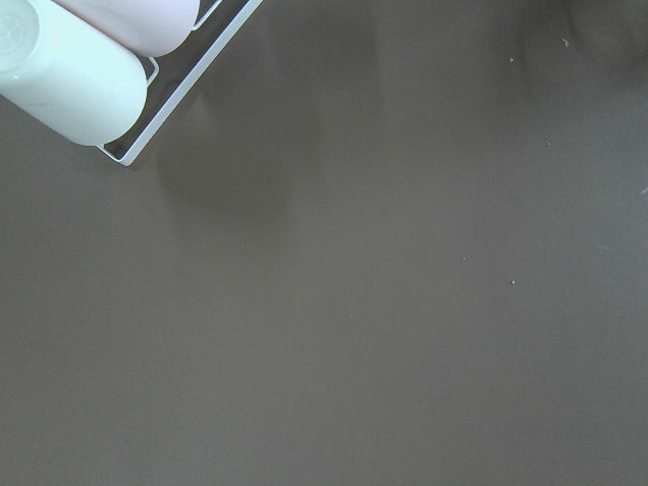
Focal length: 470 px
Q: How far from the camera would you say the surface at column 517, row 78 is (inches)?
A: Roughly 15.1 in from the viewpoint.
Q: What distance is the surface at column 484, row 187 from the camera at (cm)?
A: I'd say 37.8 cm.
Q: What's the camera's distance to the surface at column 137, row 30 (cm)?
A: The depth is 30.3 cm.
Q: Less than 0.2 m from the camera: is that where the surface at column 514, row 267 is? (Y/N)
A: N.
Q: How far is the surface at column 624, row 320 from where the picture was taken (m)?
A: About 0.360 m.
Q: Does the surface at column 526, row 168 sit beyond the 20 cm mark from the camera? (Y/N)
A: Y.
